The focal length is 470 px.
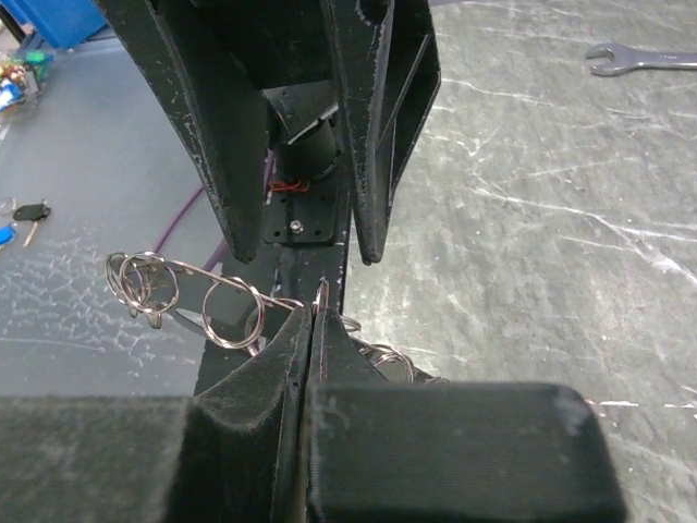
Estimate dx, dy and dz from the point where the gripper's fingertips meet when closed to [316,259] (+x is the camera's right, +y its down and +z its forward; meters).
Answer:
(-0.021, -0.020, 0.292)

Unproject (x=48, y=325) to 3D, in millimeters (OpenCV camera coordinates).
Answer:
(-298, 63, 458)

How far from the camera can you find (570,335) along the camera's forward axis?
0.367m

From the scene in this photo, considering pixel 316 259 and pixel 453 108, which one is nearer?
pixel 316 259

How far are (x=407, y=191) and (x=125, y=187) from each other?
0.324 meters

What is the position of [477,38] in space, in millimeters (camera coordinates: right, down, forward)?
(153, -264, 561)

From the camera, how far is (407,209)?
1.490 feet

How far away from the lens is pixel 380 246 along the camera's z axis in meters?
0.162

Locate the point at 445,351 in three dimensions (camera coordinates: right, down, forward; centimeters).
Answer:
(7.7, 7.1, 37.8)

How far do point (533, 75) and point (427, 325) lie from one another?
0.312m

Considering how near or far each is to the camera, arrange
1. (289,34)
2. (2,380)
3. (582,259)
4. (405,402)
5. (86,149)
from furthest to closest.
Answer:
(86,149) > (2,380) > (582,259) > (289,34) > (405,402)

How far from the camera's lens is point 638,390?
0.338m

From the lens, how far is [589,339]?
36.3 centimetres

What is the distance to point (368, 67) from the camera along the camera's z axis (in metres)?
0.132

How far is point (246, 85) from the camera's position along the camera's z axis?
0.185m

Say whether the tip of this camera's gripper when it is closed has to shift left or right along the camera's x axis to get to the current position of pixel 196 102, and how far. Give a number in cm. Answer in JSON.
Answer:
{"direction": "left", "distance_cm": 3.9}

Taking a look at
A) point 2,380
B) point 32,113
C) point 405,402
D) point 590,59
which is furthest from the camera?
point 32,113

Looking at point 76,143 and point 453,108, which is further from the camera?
point 76,143

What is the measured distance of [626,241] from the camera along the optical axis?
397mm

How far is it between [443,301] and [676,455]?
0.187 meters

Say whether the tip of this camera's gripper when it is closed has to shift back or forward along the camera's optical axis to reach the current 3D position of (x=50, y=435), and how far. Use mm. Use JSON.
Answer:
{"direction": "back", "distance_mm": 118}

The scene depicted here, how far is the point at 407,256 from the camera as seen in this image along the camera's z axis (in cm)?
42.8

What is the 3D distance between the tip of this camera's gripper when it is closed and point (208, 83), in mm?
87

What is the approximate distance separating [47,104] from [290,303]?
20.62 inches

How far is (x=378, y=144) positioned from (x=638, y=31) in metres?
0.528

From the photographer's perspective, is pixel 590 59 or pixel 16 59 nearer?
pixel 590 59

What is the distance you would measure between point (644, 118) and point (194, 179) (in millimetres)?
464
